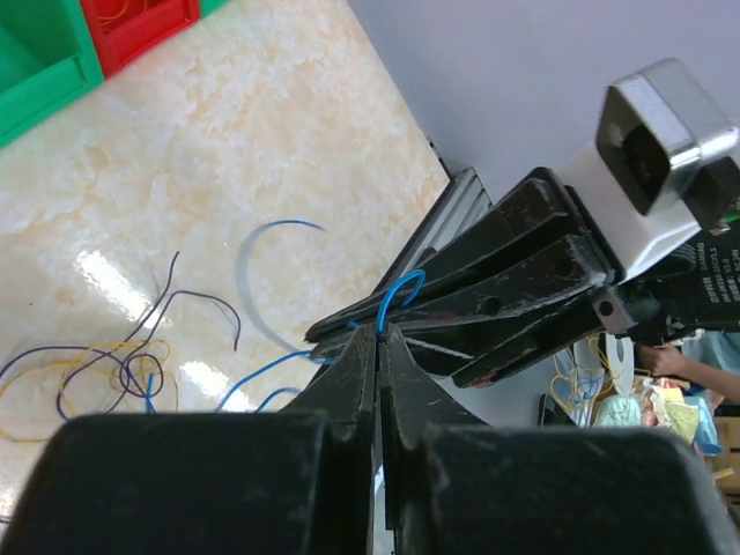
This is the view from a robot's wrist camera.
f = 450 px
> To blur out the part of the green bin @ 50,66 for privacy, which half of the image can stay sharp, right or left?
right
> Counting pixel columns from the left edge, does the red bin @ 127,28 come after the middle column?
no
> If the image were mistakenly rotated 180 degrees, which side of centre would the green bin @ 50,66 land on, right or left?
right
